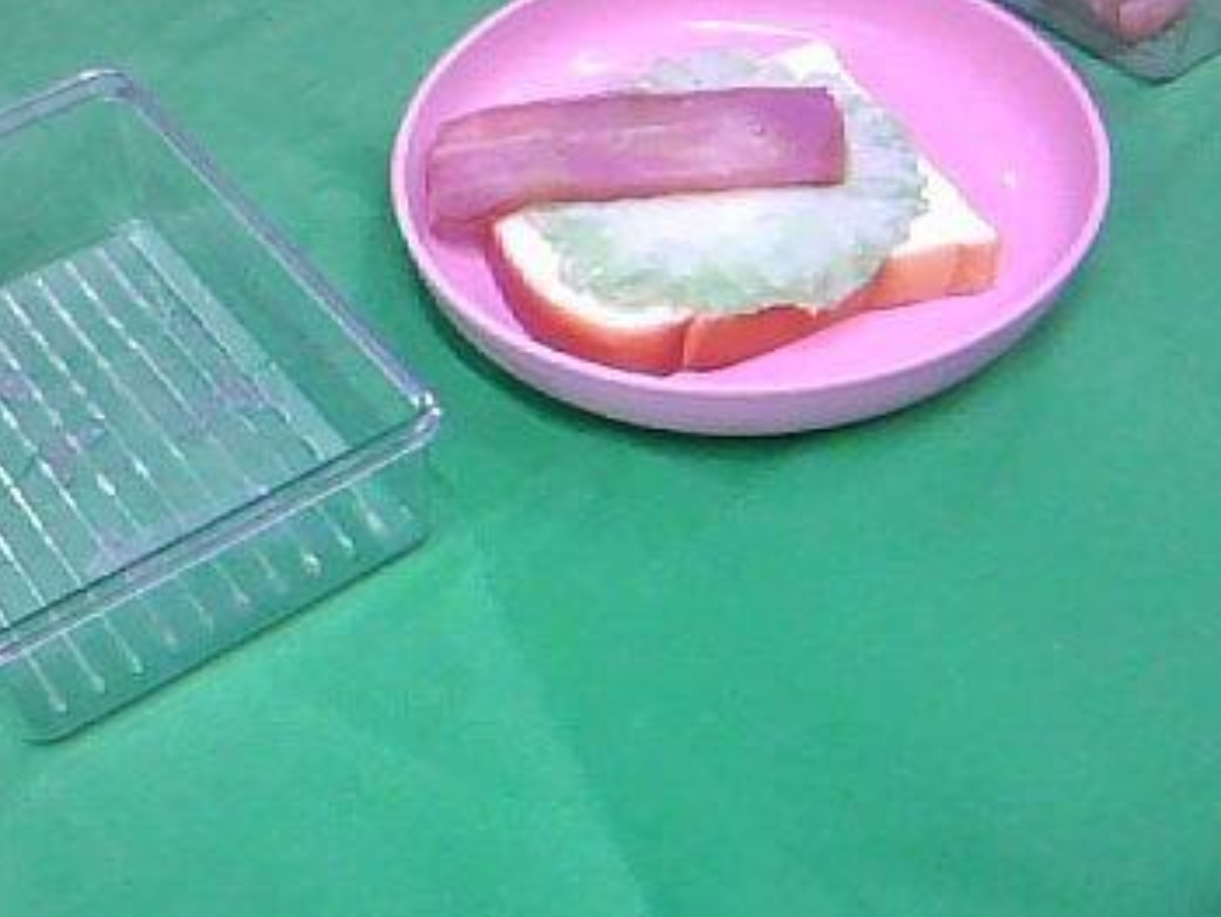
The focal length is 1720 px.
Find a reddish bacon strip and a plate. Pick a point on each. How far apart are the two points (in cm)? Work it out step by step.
Reddish bacon strip: pixel (622, 144), depth ≈ 51.8 cm
Plate: pixel (978, 85), depth ≈ 54.8 cm
Gap across the image ≈ 11.8 cm
Depth gap = 54.8 - 51.8 = 3.0 cm
Straight-line distance = √(gap across the image² + depth gap²) = √(11.8² + 3.0²) = 12.2 cm
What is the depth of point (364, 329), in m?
0.448
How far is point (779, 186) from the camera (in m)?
0.509
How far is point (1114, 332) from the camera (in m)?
0.502
